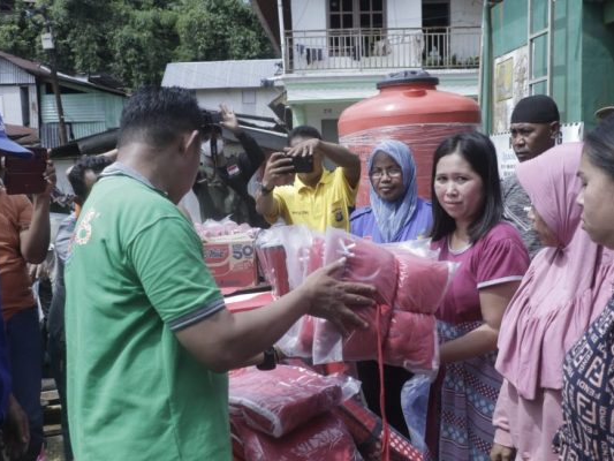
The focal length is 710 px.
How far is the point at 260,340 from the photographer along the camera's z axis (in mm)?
1686

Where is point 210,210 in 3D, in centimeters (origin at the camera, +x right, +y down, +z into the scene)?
(-89, -19, 665)

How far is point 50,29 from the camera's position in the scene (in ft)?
59.1

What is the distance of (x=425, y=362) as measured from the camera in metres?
2.05

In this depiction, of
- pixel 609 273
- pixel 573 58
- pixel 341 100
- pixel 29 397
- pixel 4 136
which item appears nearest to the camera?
pixel 609 273

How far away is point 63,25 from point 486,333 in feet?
112

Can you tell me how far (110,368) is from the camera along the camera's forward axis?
1727 mm

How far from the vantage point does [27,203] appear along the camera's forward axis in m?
3.98

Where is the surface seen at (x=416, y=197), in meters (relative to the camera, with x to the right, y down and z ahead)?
(0.50, -0.15, 3.24)

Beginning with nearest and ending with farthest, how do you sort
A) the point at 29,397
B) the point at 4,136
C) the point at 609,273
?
the point at 609,273 → the point at 4,136 → the point at 29,397

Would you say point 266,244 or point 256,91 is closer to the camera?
point 266,244

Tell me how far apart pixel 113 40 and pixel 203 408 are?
33.6 metres

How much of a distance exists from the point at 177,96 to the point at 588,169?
104cm

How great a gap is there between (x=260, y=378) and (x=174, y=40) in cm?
3604

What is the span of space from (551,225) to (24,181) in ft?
8.48

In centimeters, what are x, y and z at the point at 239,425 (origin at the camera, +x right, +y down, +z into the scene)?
(-20, 57, 208)

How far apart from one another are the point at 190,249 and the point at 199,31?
3492cm

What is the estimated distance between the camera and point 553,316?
197 centimetres

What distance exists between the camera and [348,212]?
13.7ft

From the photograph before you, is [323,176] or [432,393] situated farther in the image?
[323,176]

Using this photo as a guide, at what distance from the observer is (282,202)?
4274 millimetres

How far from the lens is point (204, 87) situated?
1198 inches
